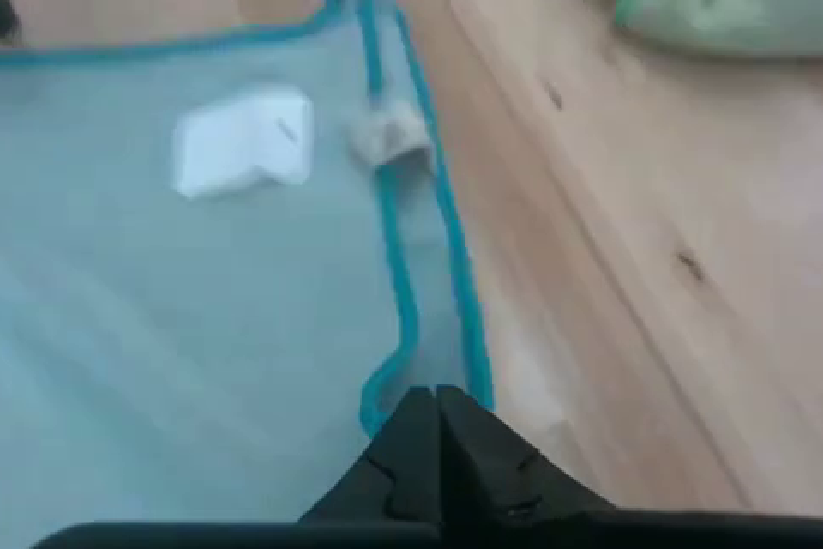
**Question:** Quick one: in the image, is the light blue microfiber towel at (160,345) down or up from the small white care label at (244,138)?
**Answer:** down

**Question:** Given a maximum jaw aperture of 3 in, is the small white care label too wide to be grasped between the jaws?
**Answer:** no

